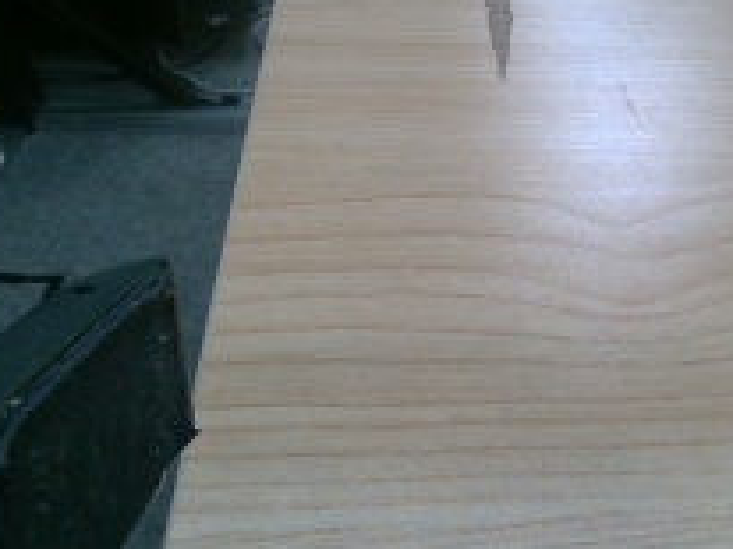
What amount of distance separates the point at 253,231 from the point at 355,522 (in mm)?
83

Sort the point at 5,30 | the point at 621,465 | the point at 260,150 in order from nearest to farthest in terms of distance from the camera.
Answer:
the point at 621,465
the point at 260,150
the point at 5,30

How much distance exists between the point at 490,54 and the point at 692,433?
14.7 cm

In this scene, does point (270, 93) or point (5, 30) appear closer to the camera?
point (270, 93)

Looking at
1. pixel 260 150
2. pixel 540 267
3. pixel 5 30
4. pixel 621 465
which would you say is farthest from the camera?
pixel 5 30

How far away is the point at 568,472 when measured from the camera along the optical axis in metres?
0.15

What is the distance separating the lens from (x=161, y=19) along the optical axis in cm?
124.7

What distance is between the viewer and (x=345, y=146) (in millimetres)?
222

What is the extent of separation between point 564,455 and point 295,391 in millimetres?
58

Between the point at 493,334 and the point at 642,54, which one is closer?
the point at 493,334

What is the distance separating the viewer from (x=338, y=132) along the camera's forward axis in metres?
0.23

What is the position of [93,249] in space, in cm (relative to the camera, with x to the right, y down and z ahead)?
(-35.2, -3.2, 106.4)

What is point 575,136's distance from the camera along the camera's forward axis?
0.22 meters

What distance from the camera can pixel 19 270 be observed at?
104.8 cm

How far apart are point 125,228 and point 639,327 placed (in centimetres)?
99.5

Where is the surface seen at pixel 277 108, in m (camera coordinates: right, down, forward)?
(-0.026, -0.050, 0.236)

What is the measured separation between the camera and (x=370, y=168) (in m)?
0.21

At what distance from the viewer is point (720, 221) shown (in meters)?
0.19

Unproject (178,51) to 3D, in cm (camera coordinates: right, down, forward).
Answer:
(-29.4, -35.7, 128.0)

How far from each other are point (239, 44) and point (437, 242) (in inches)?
49.69

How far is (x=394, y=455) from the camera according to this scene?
154mm

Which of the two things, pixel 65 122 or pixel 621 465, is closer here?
pixel 621 465

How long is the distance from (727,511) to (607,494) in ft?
0.08
